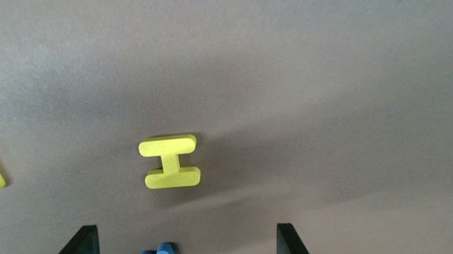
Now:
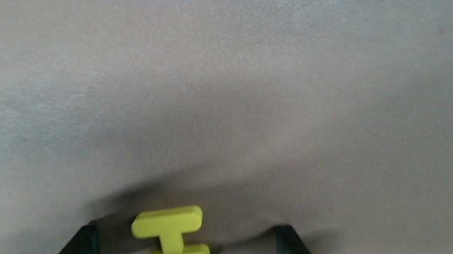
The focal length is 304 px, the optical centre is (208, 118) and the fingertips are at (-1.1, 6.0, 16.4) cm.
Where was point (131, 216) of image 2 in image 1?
[137, 141]
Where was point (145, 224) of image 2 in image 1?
[150, 145]
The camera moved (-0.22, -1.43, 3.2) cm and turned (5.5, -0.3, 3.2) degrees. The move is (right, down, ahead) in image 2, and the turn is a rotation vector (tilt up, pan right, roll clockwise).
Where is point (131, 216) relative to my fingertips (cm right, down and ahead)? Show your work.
In image 1: (137, 141)
Lens distortion: small
Without the rotation = (137, 141) rotated by (-5.5, 0.3, -3.2) degrees = (140, 175)
Disparity in y = 175 - 216 = -41 px
Pixels from centre = 175 - 118 = 57 px
Depth = (focal length * move down - pixels from centre * move ahead) / disparity = (304 * (-1.43) - 57 * 3.2) / (-41) = (-434.72 - 182.4) / (-41) = -617.12 / (-41) = 15.1 cm
Right of the camera = (x - centre x) * depth / focal length = (131 - 208) * 15.1 / 304 = -3.8 cm
Down from the camera = (y - centre y) * depth / focal length = (216 - 118) * 15.1 / 304 = 4.9 cm
From the fingertips = (right, down, depth) - fingertips = (-3.8, 4.9, 15.1) - (-1.1, 6.0, 16.4) = (-2.7, -1.1, -1.3) cm
Would the fingertips close on that exact spot? maybe
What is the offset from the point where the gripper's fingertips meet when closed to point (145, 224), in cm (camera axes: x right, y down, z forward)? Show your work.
In image 1: (150, 145)
Lens distortion: small
Without the rotation = (150, 145) rotated by (-5.5, 0.3, -3.2) degrees = (153, 178)
Disparity in y = 178 - 224 = -46 px
Pixels from centre = 178 - 118 = 60 px
Depth = (focal length * move down - pixels from centre * move ahead) / disparity = (304 * (-1.43) - 60 * 3.2) / (-46) = (-434.72 - 192) / (-46) = -626.72 / (-46) = 13.6 cm
Right of the camera = (x - centre x) * depth / focal length = (145 - 208) * 13.6 / 304 = -2.8 cm
Down from the camera = (y - centre y) * depth / focal length = (224 - 118) * 13.6 / 304 = 4.7 cm
From the fingertips = (right, down, depth) - fingertips = (-2.8, 4.7, 13.6) - (-1.1, 6.0, 16.4) = (-1.7, -1.3, -2.8) cm
Would the fingertips close on that exact spot? maybe
